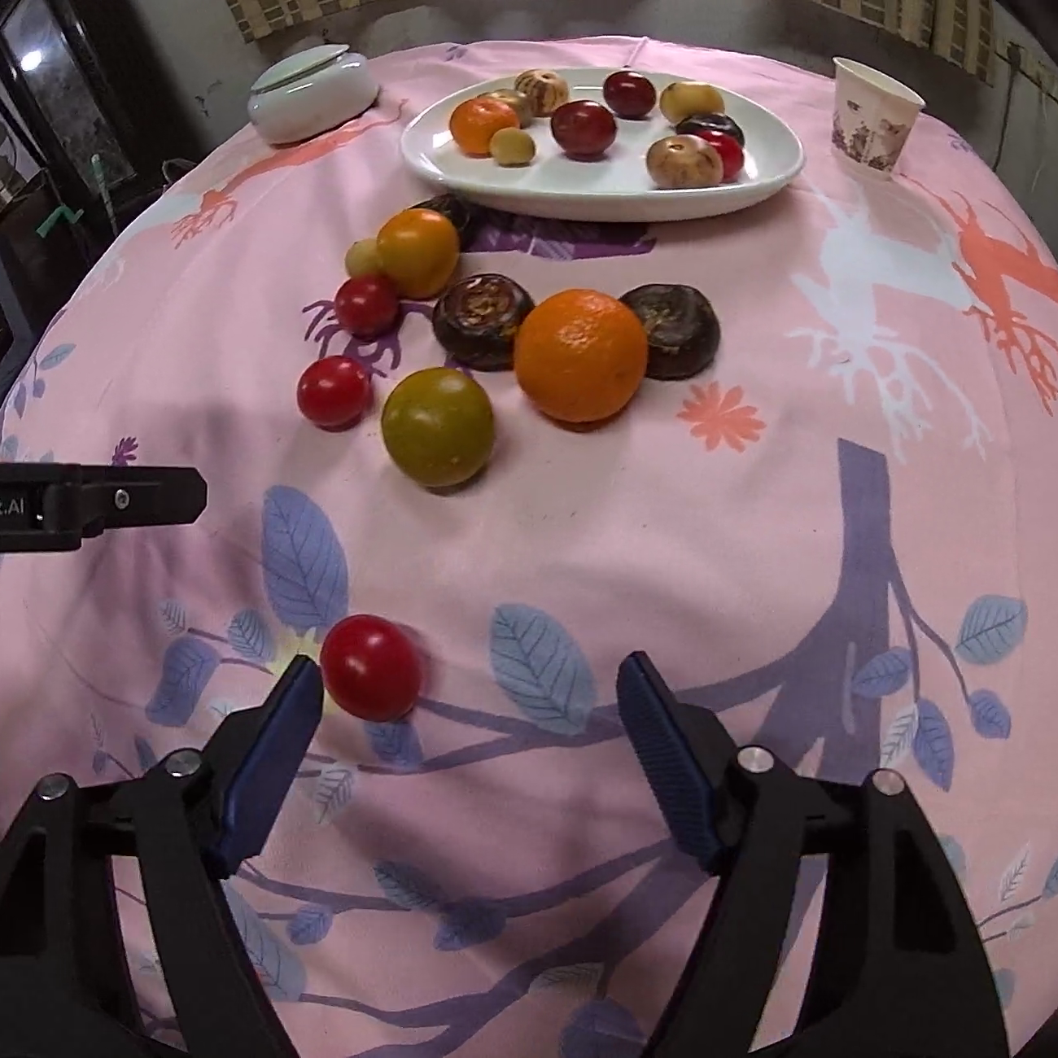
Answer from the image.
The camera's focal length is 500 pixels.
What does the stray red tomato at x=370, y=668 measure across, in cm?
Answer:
3.2 centimetres
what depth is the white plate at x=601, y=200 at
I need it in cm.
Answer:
18.2 centimetres
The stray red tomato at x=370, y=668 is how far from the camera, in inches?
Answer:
5.3 inches
